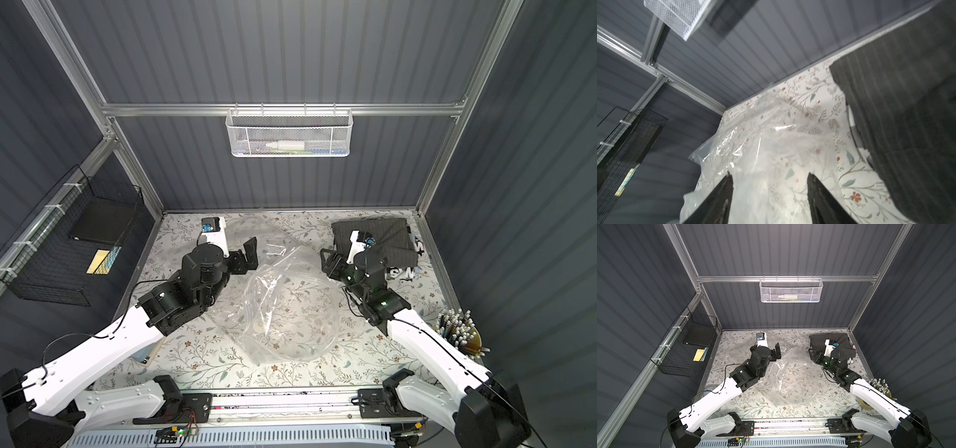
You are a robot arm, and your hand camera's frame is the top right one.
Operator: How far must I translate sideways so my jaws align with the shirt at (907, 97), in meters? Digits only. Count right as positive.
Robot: 0.161
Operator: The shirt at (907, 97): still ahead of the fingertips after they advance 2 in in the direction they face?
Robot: yes
